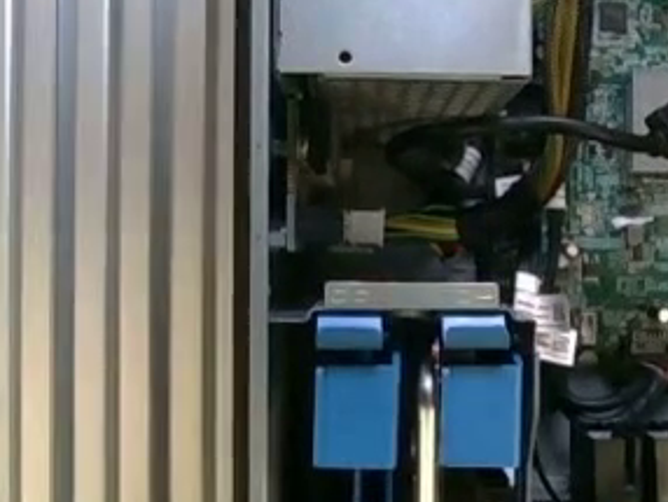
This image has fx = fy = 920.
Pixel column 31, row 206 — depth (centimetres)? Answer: 40.1
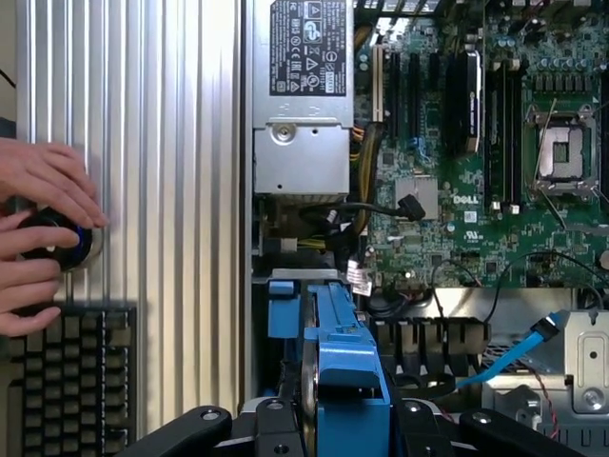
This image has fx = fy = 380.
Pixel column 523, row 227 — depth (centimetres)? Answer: 39.8
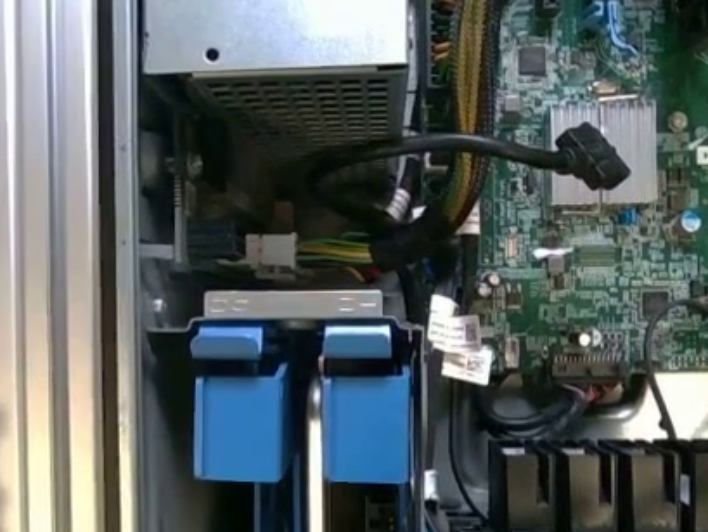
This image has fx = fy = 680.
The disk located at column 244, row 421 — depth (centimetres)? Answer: 16.6
